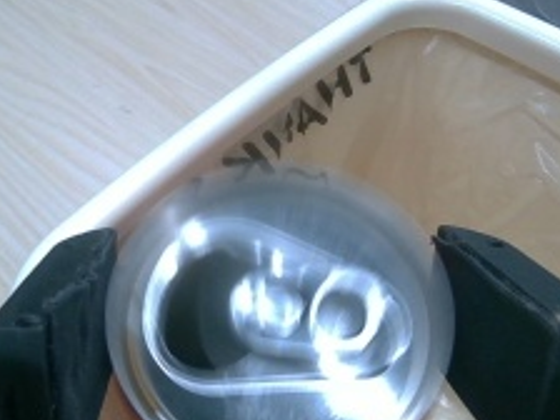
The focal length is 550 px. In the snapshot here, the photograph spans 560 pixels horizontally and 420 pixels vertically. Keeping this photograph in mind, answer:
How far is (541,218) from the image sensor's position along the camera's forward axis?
183 millimetres

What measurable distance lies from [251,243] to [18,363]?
38 millimetres

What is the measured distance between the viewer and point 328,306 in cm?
8.5

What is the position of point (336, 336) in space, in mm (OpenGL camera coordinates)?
(8, -19, -84)

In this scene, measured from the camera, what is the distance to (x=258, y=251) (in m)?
0.086

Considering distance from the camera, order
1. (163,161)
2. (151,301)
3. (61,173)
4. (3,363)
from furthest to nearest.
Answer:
(61,173) > (163,161) > (151,301) > (3,363)

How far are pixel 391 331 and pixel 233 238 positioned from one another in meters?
0.028

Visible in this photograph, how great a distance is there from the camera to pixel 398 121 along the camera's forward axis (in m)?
0.192

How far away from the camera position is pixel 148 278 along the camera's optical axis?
8.6 cm

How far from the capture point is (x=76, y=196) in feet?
0.981

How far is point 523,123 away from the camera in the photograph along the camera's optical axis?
0.169m

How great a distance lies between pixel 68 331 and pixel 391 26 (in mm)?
128

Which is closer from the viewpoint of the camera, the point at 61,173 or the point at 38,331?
the point at 38,331

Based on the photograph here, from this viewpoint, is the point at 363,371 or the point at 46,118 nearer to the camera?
the point at 363,371

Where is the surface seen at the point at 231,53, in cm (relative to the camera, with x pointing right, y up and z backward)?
(-3.4, 10.8, -37.7)

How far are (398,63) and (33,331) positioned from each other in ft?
0.469

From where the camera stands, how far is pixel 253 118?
0.137 metres

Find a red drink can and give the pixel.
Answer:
(278, 323)
